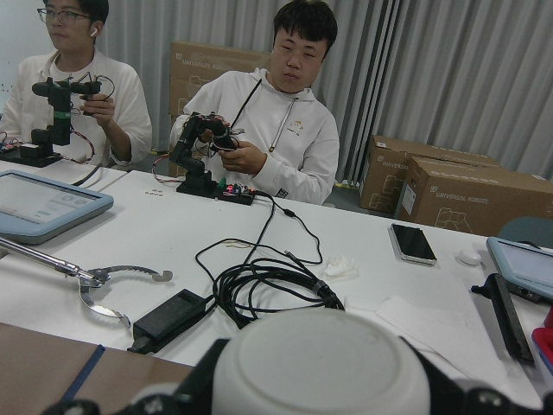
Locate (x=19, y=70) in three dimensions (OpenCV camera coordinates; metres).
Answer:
(-0.917, -0.485, 1.414)

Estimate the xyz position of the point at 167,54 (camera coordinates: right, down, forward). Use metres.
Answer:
(-0.851, -1.169, 3.078)

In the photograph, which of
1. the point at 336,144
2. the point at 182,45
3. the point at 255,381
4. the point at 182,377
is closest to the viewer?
the point at 255,381

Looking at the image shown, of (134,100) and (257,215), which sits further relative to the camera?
(134,100)

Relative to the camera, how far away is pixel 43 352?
1.412ft

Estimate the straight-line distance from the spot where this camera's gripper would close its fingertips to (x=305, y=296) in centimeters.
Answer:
54.2

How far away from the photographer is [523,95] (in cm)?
295.9

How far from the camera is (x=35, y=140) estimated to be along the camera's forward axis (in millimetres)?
1057

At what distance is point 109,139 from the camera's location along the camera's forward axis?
1.340m

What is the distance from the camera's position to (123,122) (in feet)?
4.714

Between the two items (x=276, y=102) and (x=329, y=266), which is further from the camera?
(x=276, y=102)

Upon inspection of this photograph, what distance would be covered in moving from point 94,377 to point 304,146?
41.50 inches

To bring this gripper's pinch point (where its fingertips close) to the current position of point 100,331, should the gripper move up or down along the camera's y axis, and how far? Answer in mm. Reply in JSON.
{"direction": "down", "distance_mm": 119}

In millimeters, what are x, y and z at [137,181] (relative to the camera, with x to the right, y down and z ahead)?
(-370, -67, 1058)

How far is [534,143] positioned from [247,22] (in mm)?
2369

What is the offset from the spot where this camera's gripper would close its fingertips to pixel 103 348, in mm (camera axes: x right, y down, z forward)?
(-206, 99, 285)

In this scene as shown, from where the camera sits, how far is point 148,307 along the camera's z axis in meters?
0.630

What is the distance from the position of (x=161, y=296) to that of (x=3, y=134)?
1.164m

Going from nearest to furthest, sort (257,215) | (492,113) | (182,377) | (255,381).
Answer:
(255,381) → (182,377) → (257,215) → (492,113)

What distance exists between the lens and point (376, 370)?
0.114 m

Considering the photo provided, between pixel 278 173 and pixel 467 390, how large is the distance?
117.6 centimetres

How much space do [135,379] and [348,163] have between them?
9.781ft

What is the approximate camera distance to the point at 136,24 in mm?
3009

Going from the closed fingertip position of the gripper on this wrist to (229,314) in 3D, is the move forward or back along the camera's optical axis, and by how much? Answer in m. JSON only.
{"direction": "forward", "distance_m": 0.472}

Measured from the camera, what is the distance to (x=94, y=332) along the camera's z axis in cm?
56.8

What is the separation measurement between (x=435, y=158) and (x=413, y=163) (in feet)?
0.737
